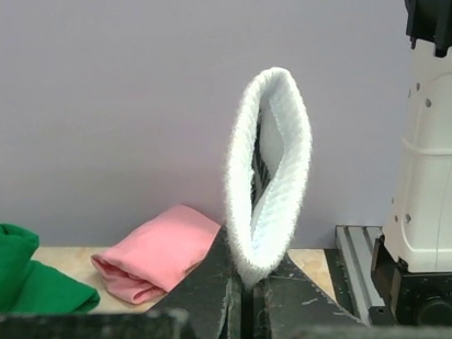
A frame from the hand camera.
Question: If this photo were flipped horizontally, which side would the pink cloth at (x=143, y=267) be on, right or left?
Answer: Right.

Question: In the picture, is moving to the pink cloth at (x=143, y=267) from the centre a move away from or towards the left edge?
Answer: Towards.

